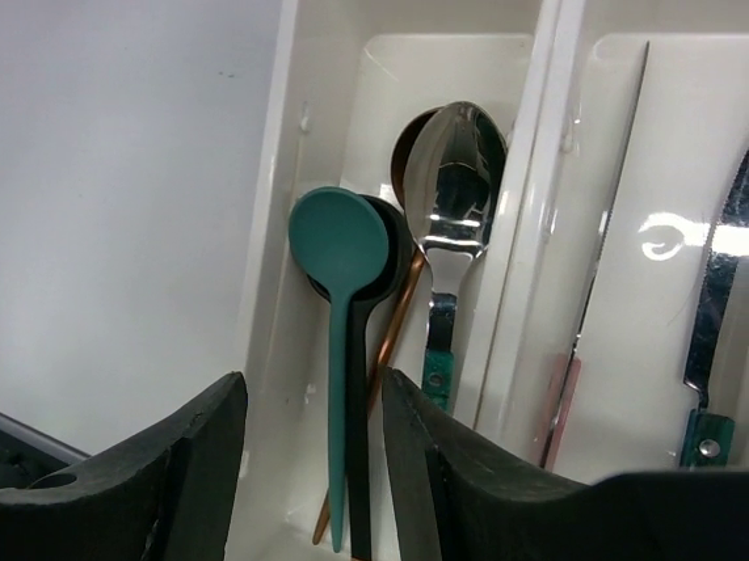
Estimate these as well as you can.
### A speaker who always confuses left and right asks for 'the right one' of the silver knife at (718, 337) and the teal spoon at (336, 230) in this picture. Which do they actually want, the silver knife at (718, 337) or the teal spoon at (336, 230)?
the teal spoon

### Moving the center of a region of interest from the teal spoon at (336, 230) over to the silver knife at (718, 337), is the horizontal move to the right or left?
right

